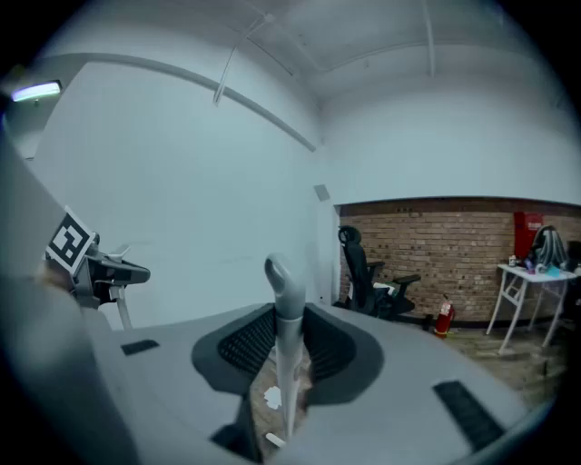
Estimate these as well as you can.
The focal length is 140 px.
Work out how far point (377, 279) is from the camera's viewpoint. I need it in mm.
Somewhere near 1454 mm.
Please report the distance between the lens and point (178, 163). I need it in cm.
It's about 57.0 cm away.
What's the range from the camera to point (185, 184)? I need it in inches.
Around 24.2 in.
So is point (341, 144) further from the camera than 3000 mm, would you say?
No.
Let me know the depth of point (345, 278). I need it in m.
The depth is 1.729 m.
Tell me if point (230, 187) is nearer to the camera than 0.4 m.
No.
